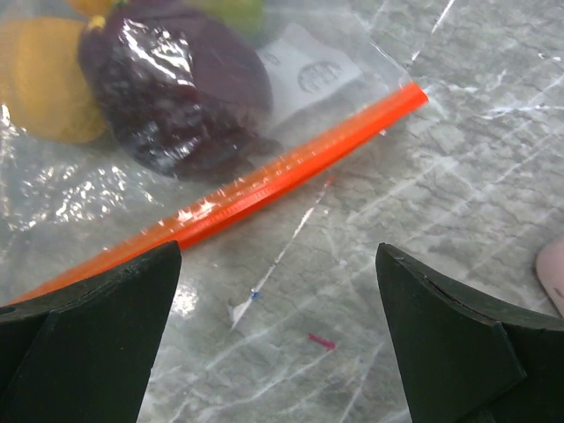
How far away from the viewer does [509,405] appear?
6.4 cm

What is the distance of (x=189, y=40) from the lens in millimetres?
161

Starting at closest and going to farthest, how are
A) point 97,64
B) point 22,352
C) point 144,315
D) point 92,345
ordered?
point 22,352, point 92,345, point 144,315, point 97,64

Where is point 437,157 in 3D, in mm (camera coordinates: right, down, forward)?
(92, -32, 213)

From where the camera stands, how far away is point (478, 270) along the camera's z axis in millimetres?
205

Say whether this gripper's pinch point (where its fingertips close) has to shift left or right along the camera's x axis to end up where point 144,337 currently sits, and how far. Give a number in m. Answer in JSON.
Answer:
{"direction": "left", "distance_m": 0.043}

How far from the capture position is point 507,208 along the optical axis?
0.211 m

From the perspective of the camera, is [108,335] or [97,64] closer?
[108,335]

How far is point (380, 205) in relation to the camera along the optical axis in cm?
20.8

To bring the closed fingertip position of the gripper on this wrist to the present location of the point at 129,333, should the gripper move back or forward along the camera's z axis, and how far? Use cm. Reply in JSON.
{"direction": "back", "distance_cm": 4.5}

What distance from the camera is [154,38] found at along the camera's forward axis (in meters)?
0.158

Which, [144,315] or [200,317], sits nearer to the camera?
[144,315]

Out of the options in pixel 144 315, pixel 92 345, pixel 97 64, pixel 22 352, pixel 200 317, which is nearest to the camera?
pixel 22 352

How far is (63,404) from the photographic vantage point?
7.7 cm

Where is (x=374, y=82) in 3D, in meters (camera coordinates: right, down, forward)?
(0.054, -0.080, 0.217)

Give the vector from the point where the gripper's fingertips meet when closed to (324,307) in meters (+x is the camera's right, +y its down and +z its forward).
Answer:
(0.026, 0.037, 0.050)

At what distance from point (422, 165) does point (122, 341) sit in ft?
0.603

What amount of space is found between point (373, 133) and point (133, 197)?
14.4cm

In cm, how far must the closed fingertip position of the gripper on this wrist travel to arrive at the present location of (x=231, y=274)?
6.0

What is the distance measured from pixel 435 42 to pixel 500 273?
15.1 centimetres

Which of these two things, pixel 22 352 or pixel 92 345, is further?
pixel 92 345

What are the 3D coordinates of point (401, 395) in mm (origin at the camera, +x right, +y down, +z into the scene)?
(64, 105, 195)

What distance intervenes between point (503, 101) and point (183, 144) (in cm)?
19.9

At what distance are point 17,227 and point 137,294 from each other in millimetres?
140

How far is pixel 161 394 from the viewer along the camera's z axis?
0.622 ft

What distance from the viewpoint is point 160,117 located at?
16.6 cm

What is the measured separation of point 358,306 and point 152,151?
0.141 m
